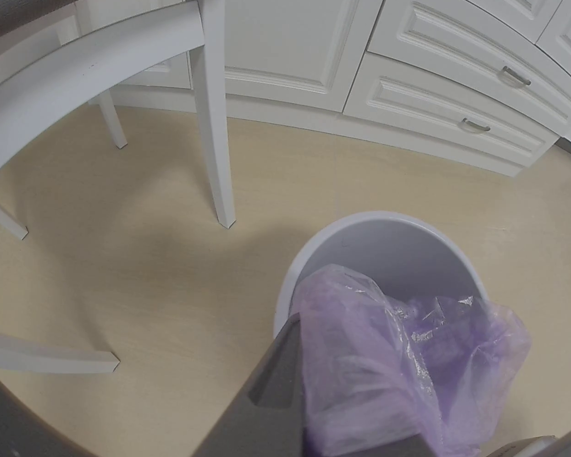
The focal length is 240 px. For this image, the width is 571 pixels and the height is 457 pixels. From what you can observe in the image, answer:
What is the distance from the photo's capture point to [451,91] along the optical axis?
0.444 meters

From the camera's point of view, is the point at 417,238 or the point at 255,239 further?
the point at 255,239

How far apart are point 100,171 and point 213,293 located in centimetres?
41.0

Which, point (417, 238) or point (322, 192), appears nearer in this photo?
point (417, 238)

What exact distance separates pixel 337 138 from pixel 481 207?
0.504 m

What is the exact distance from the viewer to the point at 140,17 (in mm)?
108

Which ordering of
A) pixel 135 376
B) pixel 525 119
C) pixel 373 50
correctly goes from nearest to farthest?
1. pixel 135 376
2. pixel 373 50
3. pixel 525 119

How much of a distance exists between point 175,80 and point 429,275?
676mm

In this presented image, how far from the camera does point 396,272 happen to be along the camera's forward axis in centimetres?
29.6

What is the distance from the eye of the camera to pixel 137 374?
0.329 m

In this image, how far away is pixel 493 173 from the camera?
676 millimetres

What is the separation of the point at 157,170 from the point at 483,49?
80.5 cm

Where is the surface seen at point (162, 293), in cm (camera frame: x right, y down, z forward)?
(-21.7, 11.8, 39.7)

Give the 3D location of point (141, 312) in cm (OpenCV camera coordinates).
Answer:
(-24.9, 14.9, 37.7)

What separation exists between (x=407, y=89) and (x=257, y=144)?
15.94 inches

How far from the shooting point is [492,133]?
52.5 cm

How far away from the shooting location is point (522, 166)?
2.055ft

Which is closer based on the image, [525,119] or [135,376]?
[135,376]

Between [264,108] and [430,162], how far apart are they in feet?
1.750

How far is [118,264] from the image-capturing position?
0.407m

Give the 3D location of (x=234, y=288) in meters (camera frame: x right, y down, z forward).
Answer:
(-0.092, 0.107, 0.421)

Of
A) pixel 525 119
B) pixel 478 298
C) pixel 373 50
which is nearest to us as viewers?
pixel 478 298

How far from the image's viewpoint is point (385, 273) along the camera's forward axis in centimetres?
30.8
